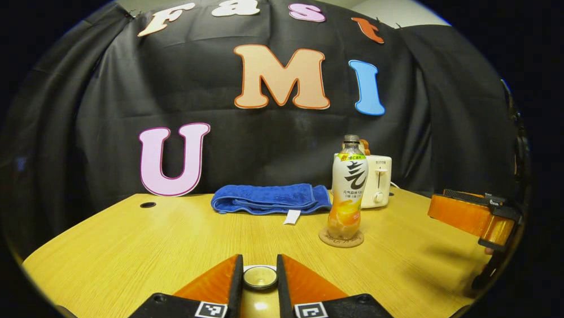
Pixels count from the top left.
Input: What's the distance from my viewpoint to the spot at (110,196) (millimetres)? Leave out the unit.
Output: 443
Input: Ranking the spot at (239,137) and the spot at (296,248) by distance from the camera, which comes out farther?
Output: spot at (239,137)
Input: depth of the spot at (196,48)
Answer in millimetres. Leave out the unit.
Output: 554
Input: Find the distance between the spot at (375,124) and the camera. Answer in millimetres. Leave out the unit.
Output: 655
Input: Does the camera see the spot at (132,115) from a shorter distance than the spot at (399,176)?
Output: Yep.
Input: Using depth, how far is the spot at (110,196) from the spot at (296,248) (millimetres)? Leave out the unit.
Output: 708
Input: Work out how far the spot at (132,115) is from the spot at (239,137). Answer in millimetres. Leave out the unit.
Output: 462
